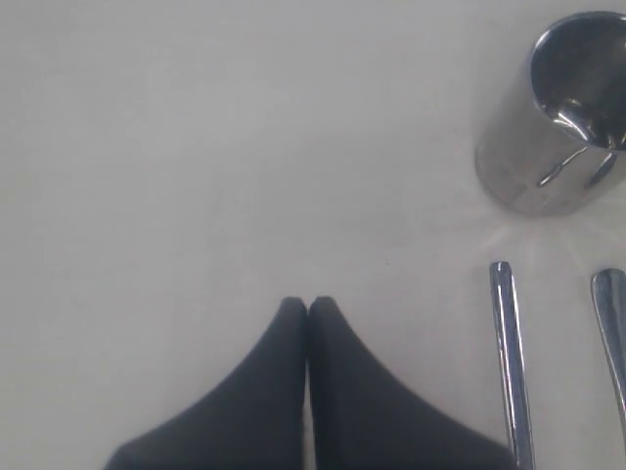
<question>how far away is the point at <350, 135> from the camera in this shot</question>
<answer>Around 28.8 cm</answer>
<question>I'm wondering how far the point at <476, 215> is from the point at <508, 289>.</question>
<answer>Around 4.2 cm</answer>
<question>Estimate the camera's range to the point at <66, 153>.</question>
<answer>Around 29.6 cm</answer>
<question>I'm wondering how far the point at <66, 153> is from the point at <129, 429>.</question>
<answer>Around 16.5 cm</answer>
